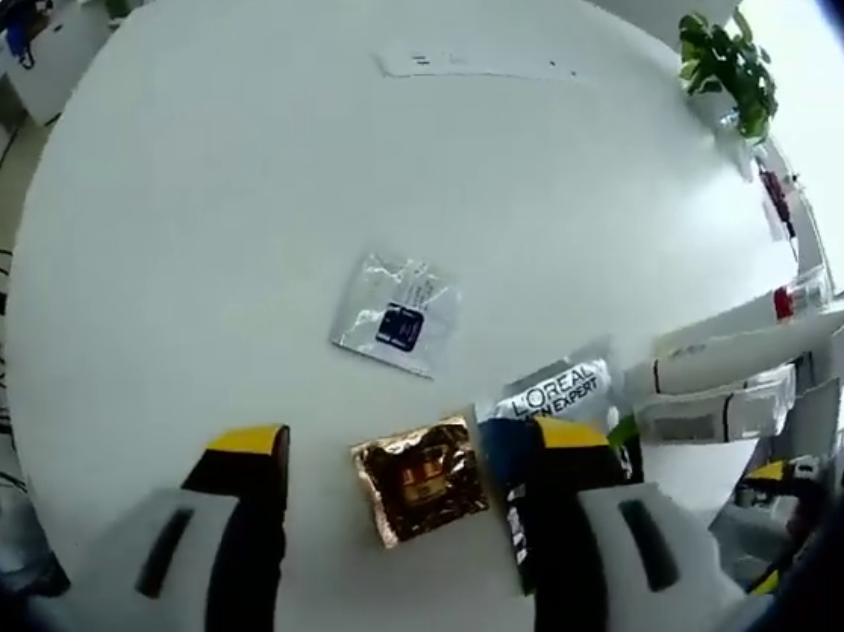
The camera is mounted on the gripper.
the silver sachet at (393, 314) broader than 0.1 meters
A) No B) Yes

A

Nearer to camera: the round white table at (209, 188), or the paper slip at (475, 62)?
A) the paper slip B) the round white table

B

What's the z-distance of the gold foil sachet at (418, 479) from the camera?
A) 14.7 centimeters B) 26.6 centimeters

A

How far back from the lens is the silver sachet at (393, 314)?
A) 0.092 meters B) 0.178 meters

B

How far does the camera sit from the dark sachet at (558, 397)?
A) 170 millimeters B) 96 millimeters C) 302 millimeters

A

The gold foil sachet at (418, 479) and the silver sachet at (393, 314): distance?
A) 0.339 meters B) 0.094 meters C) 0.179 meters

B

